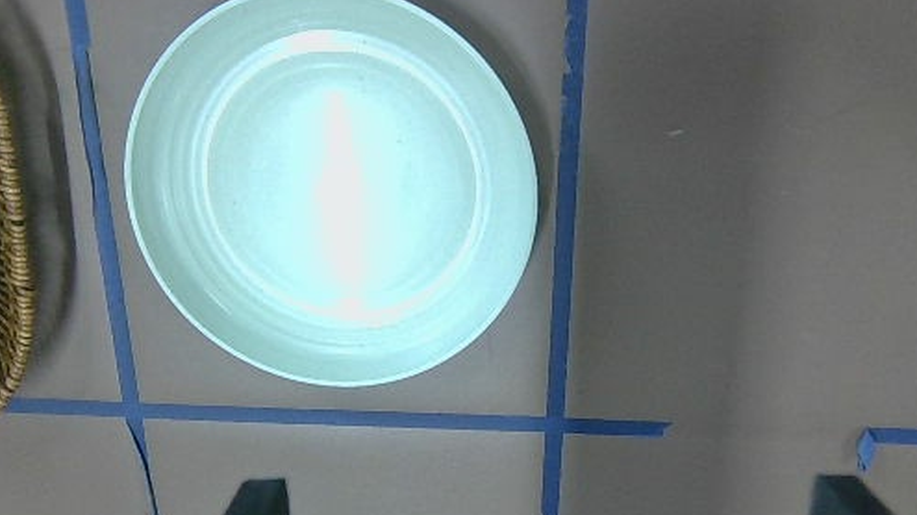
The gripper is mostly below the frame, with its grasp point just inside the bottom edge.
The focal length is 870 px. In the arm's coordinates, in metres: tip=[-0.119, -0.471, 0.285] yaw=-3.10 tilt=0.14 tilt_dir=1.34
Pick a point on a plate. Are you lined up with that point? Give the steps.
Plate: pixel (332, 175)
Where the gripper would land: (540, 174)
Error right in the picture ≈ -0.102 m
Error up in the picture ≈ 0.002 m
Picture right, in the arm's axes = (cos(yaw), sin(yaw)) = (cos(-3.10), sin(-3.10)) = (-0.999, -0.042)
Picture up, in the arm's axes = (-sin(yaw), cos(yaw)) = (0.042, -0.999)
Move = error right × picture right + error up × picture up = -0.102 × (-0.999, -0.042) + 0.002 × (0.042, -0.999) = (0.102, 0.002) m
Target = tip + move = (-0.119, -0.471) + (0.102, 0.002) = (-0.017, -0.469) m
Distance to move = √(0.102² + 0.002²) = 0.102 m
Lined up (within 0.02 m)? 0.102 ≥ 0.02, so no
